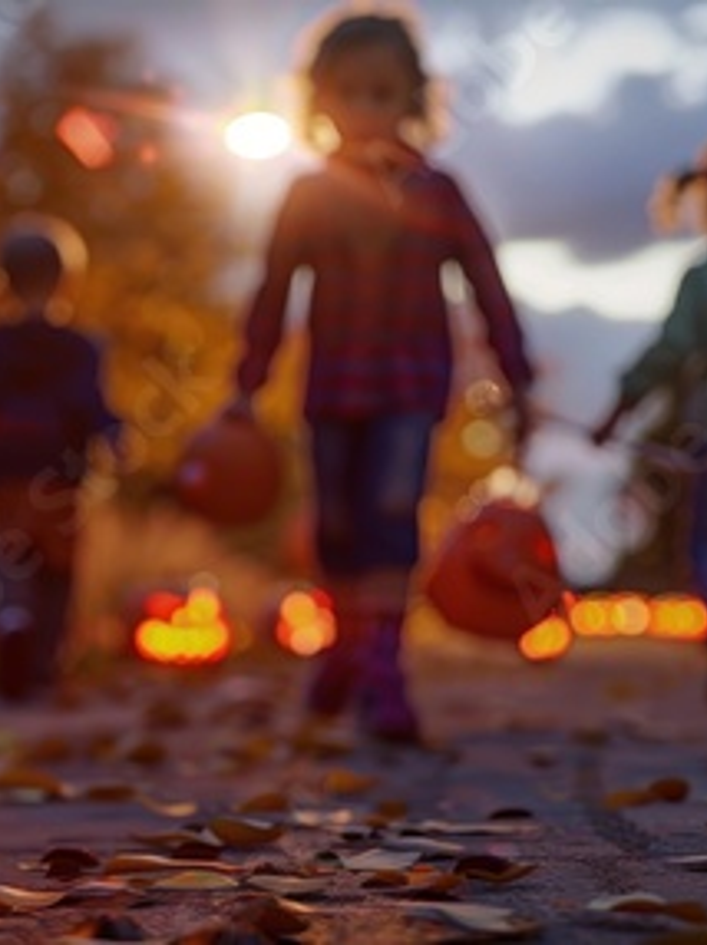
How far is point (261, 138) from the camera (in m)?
7.105
